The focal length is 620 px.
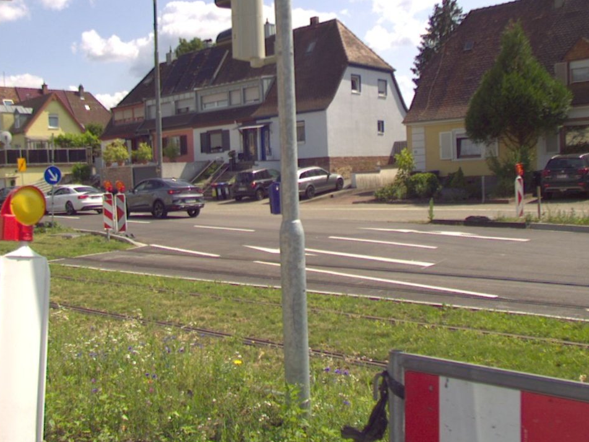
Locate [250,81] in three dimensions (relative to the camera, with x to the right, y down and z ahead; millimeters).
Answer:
(-2896, -8787, 39598)

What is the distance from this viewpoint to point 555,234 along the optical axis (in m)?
14.6

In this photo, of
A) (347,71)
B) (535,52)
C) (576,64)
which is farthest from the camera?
(347,71)

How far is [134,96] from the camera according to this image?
5038 centimetres

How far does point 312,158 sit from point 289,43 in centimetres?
3243

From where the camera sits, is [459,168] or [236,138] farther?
[236,138]

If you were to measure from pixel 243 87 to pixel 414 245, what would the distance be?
29323 millimetres

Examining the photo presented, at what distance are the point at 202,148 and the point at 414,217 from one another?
24.1 meters

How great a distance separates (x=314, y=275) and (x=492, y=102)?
1825 cm

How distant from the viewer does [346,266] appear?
11.1 meters

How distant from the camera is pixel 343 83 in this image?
3644cm

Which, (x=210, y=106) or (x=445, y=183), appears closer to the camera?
(x=445, y=183)

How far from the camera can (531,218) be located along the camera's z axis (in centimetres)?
1806

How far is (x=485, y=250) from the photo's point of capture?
1173 cm

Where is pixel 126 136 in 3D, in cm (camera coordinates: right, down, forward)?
(-1303, -632, 4665)

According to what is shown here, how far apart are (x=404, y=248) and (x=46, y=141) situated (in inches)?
2029

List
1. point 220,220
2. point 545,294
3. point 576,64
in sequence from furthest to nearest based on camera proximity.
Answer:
1. point 576,64
2. point 220,220
3. point 545,294

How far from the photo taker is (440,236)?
14624 mm

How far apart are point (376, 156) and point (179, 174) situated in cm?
1241

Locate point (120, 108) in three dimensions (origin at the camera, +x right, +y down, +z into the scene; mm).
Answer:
(-14761, -9265, 50805)

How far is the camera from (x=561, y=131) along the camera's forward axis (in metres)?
27.7

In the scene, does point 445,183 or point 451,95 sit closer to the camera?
point 445,183

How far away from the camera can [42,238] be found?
1803 centimetres
